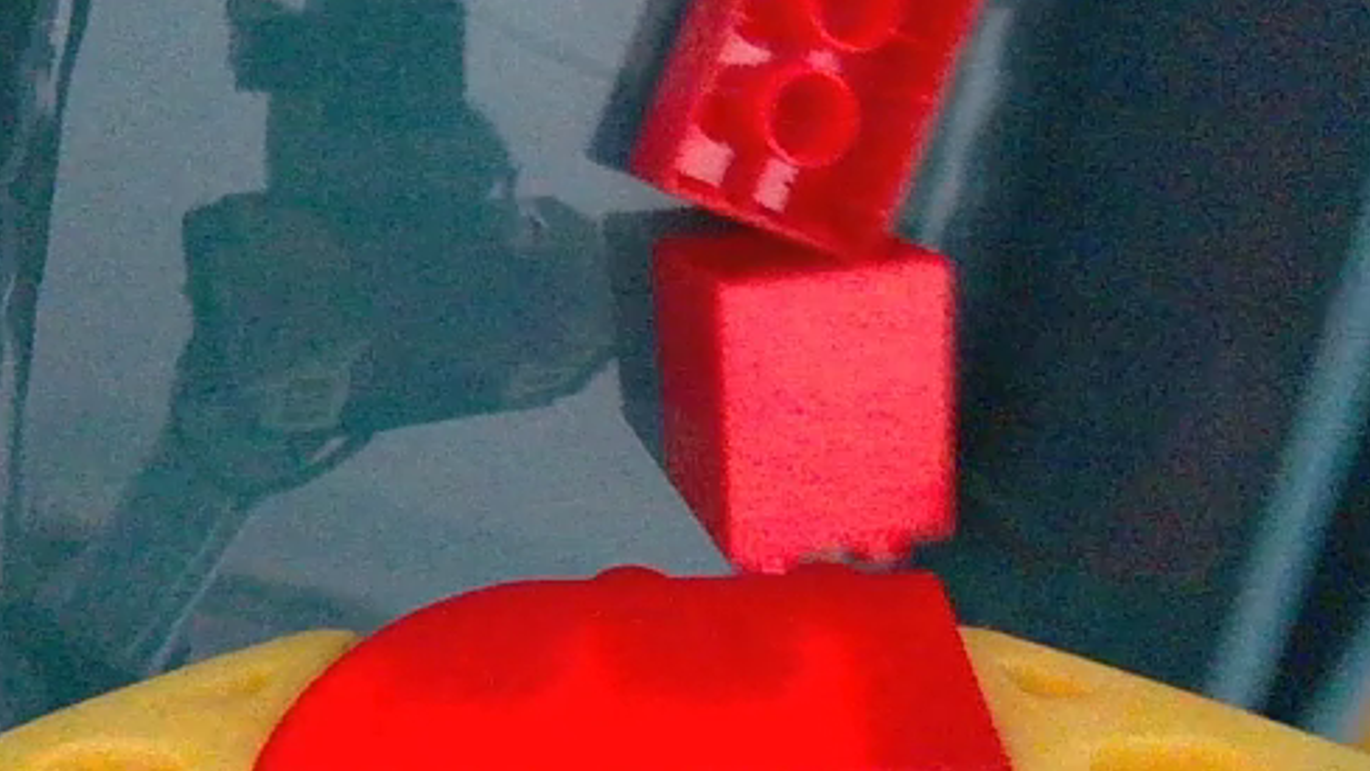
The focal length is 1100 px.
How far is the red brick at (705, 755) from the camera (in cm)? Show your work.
Physical span ≈ 4.5 cm
Endpoints: (261, 755), (1007, 755)
Span in the image = 1007 − 261 = 746 px
Distance from the camera = focal length × physical span / span in the image = 1100 × 4.5 / 746 = 6.6 cm
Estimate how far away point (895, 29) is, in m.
0.147
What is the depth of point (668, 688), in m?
0.072
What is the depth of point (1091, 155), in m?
0.156
